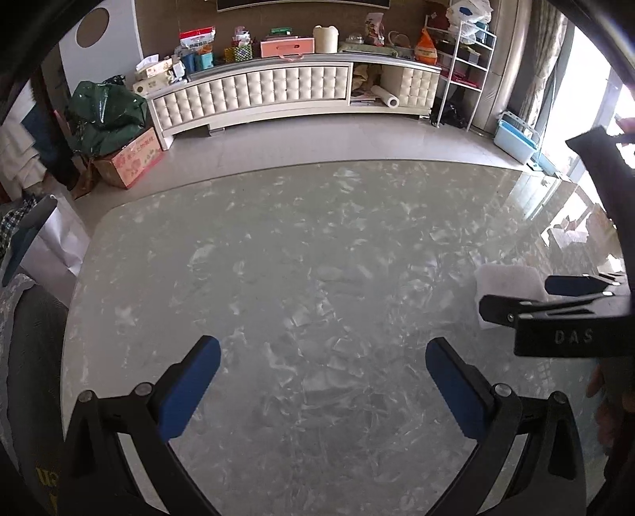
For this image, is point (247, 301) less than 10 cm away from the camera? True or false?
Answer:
false
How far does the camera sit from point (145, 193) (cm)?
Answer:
83 cm
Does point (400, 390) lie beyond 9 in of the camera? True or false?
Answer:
false
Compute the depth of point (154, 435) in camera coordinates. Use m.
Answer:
0.04 m
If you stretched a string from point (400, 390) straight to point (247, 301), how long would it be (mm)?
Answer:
122 mm
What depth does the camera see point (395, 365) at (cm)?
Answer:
15 cm
